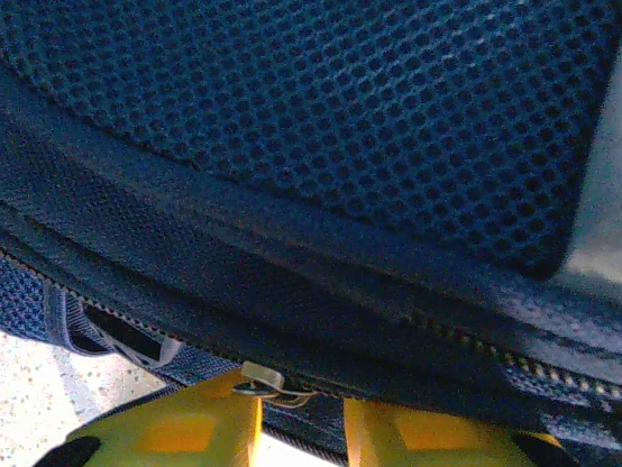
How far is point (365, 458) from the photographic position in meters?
0.069

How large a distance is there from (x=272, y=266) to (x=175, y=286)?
0.050 feet

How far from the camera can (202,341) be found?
0.066 metres

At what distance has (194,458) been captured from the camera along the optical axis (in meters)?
0.059

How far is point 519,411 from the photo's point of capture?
62 millimetres

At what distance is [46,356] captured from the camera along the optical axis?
20.5 centimetres

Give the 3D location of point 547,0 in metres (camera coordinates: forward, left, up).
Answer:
(0.063, -0.034, 0.034)

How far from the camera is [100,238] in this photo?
64 mm

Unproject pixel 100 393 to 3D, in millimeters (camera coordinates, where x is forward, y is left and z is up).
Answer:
(195, 95, -72)

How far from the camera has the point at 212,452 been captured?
0.060 meters

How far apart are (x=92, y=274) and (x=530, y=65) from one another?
0.071m

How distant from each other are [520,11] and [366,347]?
0.053 meters

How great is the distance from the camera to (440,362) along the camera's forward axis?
2.40 inches

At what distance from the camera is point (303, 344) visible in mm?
64

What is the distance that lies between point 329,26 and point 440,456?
0.064 meters

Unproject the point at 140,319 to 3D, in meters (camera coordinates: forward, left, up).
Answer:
(0.067, 0.026, -0.013)

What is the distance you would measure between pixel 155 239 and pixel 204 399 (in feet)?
0.101

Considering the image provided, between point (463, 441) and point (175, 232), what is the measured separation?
0.052m
